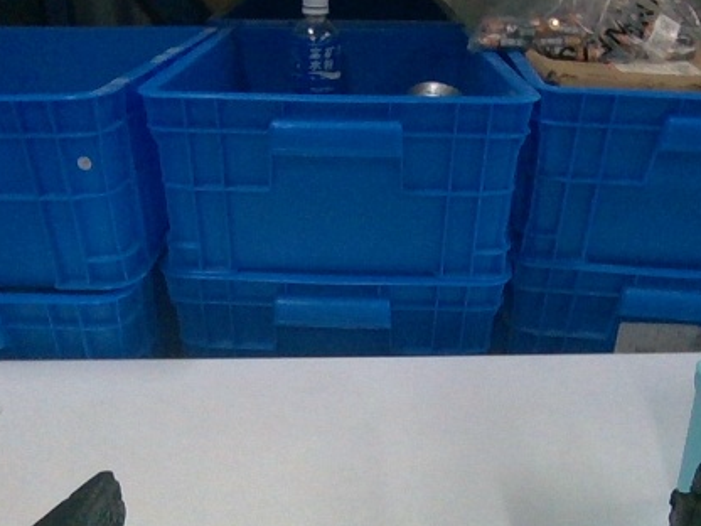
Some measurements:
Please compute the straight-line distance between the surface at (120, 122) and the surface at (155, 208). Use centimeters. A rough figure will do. around 9 cm
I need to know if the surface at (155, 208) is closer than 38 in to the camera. yes
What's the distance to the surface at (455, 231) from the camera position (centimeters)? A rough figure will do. around 59 cm
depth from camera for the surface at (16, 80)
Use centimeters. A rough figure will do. around 87 cm
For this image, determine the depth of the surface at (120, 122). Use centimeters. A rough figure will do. around 54 cm
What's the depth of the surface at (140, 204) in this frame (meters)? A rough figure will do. around 0.58 m
